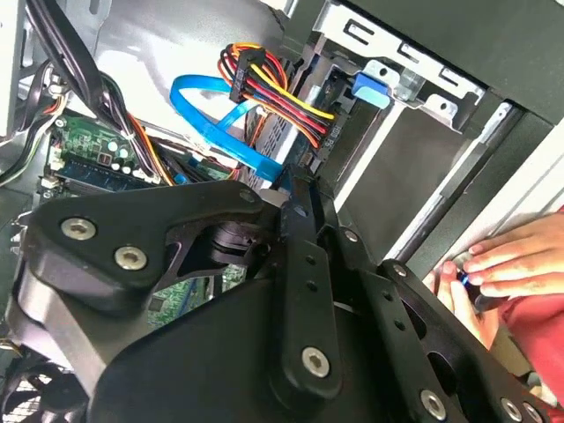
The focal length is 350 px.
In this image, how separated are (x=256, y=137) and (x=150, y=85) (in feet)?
0.379

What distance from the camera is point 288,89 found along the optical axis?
212 mm

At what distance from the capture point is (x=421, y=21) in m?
0.130

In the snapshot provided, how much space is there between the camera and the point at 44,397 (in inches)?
12.27

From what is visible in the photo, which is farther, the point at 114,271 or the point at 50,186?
the point at 50,186

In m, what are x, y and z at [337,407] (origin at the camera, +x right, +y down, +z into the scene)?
(0.011, 0.036, 0.064)

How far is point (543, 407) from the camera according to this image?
0.082 meters

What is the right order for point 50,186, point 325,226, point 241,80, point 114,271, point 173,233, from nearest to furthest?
point 114,271 < point 173,233 < point 325,226 < point 241,80 < point 50,186

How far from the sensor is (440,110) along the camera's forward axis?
0.165m

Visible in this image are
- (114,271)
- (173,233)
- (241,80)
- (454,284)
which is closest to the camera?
(114,271)

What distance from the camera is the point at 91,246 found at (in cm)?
6.7

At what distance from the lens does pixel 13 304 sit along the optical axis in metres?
0.073

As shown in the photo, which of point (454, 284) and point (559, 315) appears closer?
point (454, 284)

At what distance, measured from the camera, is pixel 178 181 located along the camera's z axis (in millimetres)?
283

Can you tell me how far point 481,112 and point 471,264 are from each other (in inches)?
12.27

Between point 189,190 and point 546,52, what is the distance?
0.153 m

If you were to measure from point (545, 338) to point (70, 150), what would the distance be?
795 mm

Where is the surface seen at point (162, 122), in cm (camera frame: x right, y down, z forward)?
(-10.4, -7.8, 30.9)

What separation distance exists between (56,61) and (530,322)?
2.667 feet

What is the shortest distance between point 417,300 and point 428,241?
0.090 meters

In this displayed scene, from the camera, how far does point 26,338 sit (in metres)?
0.074

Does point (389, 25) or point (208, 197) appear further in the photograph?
point (389, 25)

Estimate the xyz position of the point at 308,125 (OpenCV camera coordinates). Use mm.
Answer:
(13, -39, 163)
